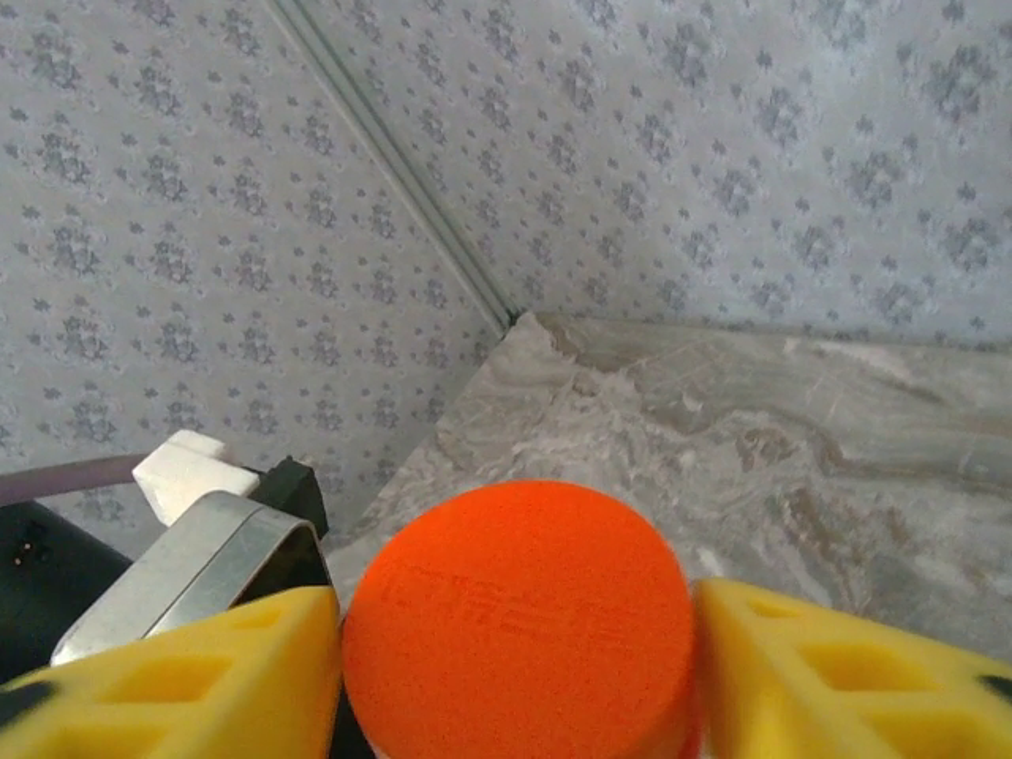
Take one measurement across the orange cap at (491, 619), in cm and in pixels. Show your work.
Real size: about 5.0 cm
Opposite edges: (345, 619), (691, 619)
Apparent size = 691 - 345 = 346 px
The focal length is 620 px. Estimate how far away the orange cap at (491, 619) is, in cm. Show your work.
Depth = focal length * real size / apparent size = 620 * 5.0 / 346 = 9.0 cm
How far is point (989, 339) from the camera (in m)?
0.516
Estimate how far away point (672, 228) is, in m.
0.636
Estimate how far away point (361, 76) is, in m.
0.745
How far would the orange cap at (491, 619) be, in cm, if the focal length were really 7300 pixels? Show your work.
Depth = focal length * real size / apparent size = 7300 * 5.0 / 346 = 105.5 cm
